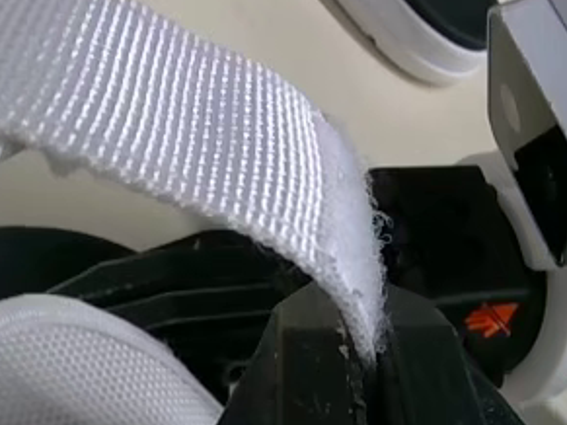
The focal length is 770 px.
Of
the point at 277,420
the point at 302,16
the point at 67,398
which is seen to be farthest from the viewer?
the point at 302,16

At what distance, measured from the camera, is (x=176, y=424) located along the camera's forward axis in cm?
13.3

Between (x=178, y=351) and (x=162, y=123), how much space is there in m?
0.101

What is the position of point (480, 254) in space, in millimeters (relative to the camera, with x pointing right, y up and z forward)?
(44, -9, 171)

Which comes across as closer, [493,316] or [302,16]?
[493,316]

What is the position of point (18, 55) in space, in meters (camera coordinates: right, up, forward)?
(-0.023, 0.014, 0.068)

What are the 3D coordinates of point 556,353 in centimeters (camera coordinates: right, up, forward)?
(6.3, -3.3, 17.8)

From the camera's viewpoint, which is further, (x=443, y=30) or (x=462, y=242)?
(x=443, y=30)

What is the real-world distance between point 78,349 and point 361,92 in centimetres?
21.3

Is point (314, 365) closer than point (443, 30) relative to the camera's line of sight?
Yes

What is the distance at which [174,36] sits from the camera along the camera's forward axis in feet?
0.259

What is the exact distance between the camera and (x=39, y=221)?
20.2 cm

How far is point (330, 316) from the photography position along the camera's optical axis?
78 millimetres

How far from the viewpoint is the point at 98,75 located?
0.230ft

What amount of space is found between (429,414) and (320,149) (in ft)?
0.098

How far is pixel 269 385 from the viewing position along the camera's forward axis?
0.071 m

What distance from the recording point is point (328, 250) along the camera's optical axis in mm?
75

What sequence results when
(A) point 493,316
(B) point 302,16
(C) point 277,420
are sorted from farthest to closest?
(B) point 302,16
(A) point 493,316
(C) point 277,420

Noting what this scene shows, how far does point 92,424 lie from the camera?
0.126 m

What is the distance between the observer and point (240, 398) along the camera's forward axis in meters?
0.071

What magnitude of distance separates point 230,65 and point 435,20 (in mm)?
268

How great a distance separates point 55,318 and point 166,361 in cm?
2.3
